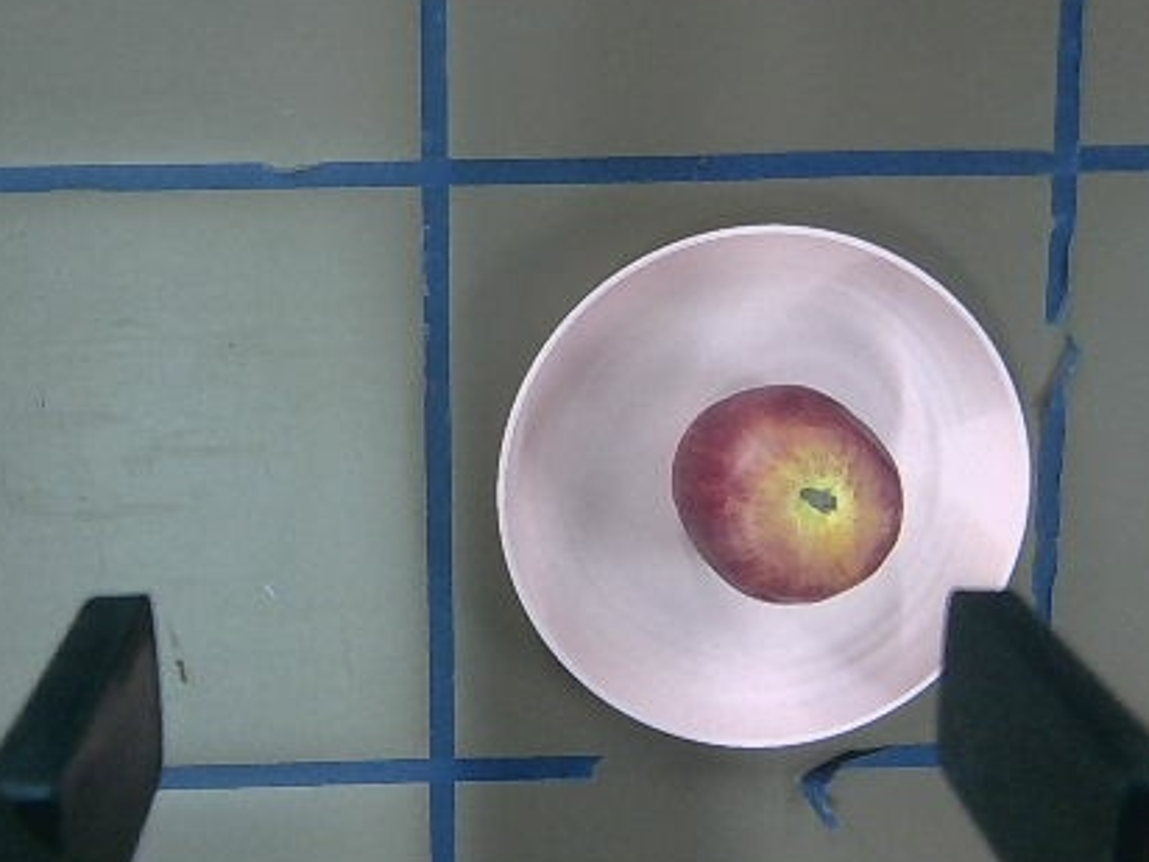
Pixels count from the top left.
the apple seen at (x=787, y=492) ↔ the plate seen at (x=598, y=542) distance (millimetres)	94
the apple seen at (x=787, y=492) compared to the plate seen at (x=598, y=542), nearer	apple
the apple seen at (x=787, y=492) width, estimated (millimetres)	78
